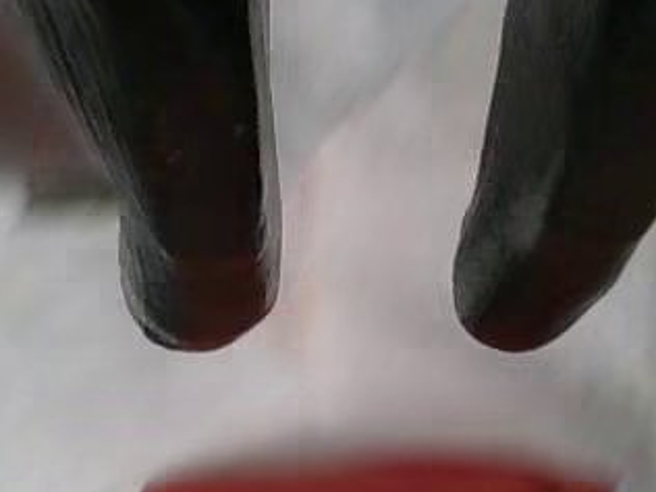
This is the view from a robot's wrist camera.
the spot at x=569, y=258 depth estimate: 7.9 cm.
the spot at x=185, y=175 distance from lens: 6.6 cm.
the spot at x=48, y=266 or the spot at x=235, y=264 farther away: The spot at x=48, y=266.
the spot at x=295, y=372 distance to camera: 62.3 cm.
depth at the spot at x=561, y=214: 7.3 cm.
